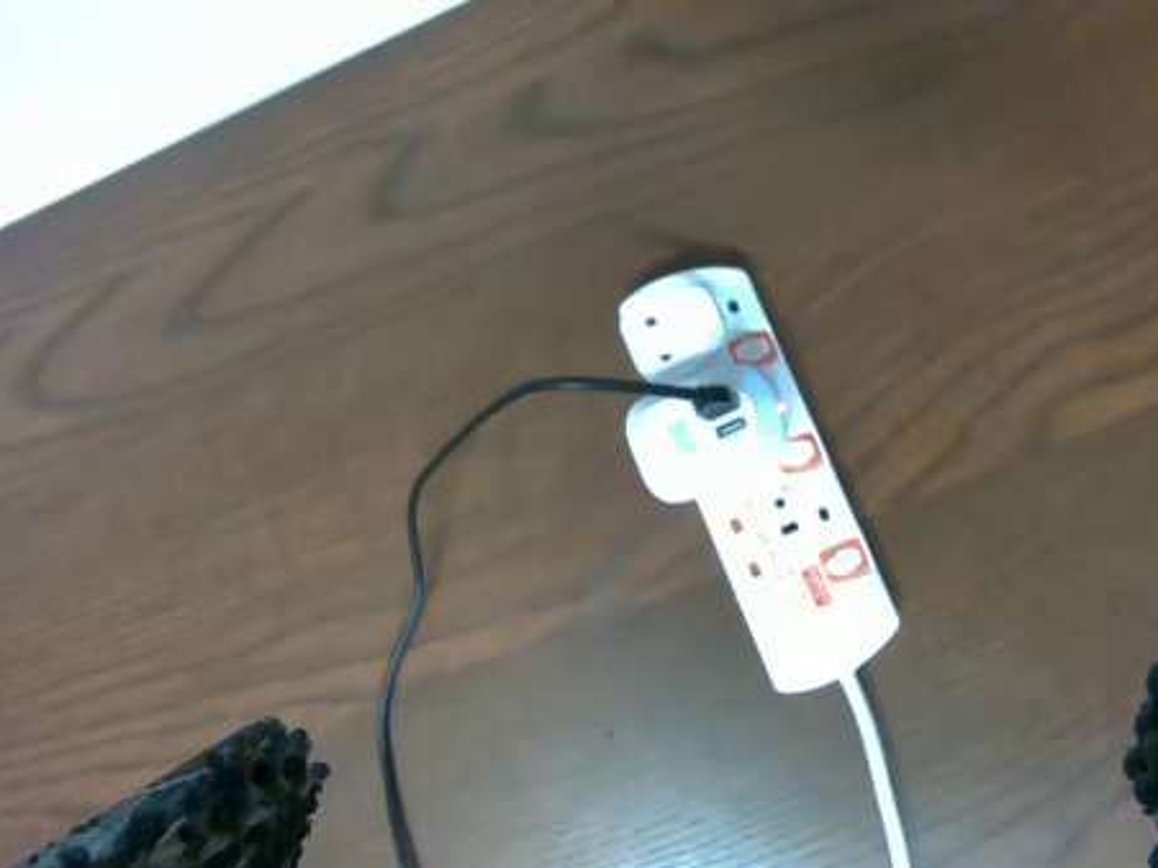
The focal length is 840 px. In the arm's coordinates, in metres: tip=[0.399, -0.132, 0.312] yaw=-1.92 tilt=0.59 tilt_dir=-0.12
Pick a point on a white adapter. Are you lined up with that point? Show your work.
White adapter: pixel (738, 460)
Spot straight below the gripper: (784, 626)
Offset right in the image ≈ -0.019 m
Offset up in the image ≈ 0.072 m
Image right, in the arm's axes = (cos(yaw), sin(yaw)) = (cos(-1.92), sin(-1.92)) = (-0.342, -0.940)
Image up, in the arm's axes = (-sin(yaw), cos(yaw)) = (0.940, -0.342)
Move = offset right × image right + offset up × image up = -0.019 × (-0.342, -0.940) + 0.072 × (0.940, -0.342) = (0.074, -0.007) m
New position = tip + move = (0.399, -0.132) + (0.074, -0.007) = (0.473, -0.139) m
Distance to move = √(0.074² + (-0.007)²) = 0.074 m
Lined up (within 0.02 m)? 0.074 ≥ 0.02, so no
